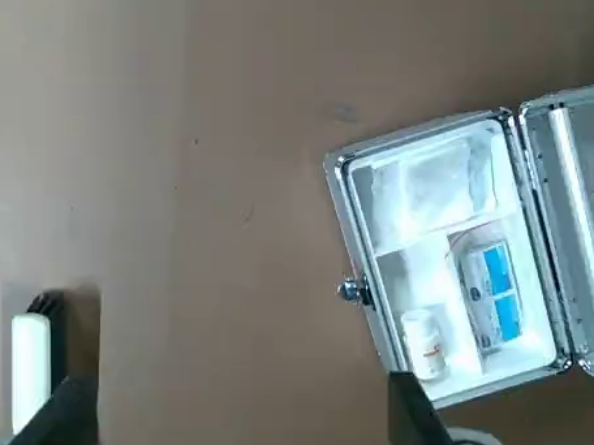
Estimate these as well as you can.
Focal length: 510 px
**Not the length, the width: how wide is the small white bottle at <424, 341> in centimeters? Format: JSON**
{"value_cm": 3}

**Please tell me how long the small white bottle at <424, 341> is. Give it in centimeters. Format: JSON**
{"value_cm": 6}

**Range to the small white bottle at <424, 341> in centimeters? Format: JSON**
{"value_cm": 46}

